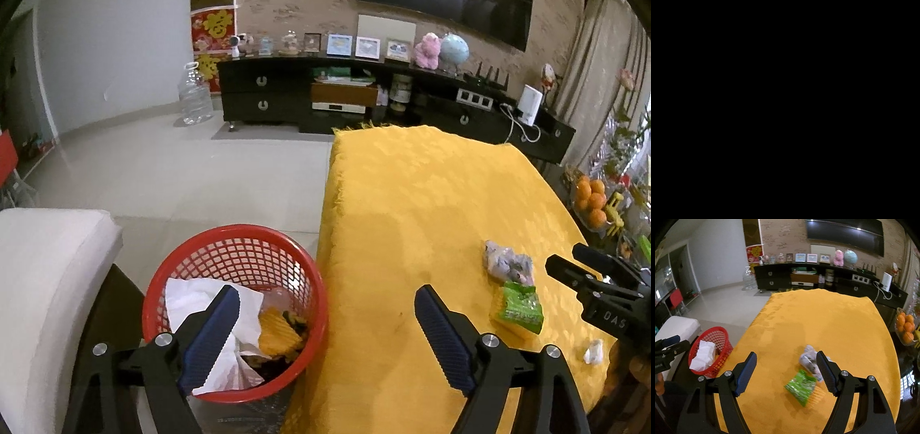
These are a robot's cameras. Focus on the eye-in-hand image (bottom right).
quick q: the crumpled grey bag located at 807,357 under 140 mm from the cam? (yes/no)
No.

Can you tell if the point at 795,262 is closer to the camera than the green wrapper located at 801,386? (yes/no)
No.

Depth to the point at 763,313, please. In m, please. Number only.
0.371

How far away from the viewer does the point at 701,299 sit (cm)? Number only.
181.4

